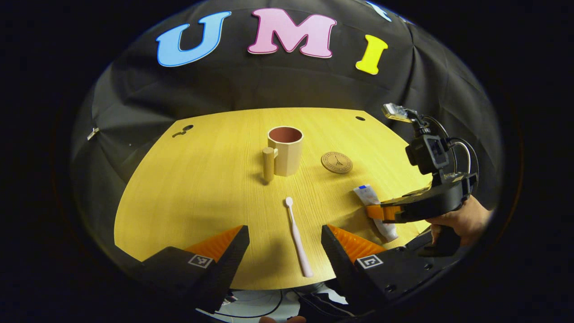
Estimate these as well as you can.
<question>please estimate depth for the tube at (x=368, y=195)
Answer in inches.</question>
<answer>10.9 inches</answer>
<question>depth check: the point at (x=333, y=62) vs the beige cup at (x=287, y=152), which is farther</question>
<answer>The point at (x=333, y=62)</answer>
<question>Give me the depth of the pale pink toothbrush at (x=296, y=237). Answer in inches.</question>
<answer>8.6 inches</answer>
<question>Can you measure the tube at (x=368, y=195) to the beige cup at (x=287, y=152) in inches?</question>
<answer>8.4 inches</answer>
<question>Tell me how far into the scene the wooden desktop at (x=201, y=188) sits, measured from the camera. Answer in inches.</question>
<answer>11.3 inches</answer>
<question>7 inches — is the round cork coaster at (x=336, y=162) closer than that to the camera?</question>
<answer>Nope</answer>
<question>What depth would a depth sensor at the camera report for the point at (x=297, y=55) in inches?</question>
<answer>17.6 inches</answer>
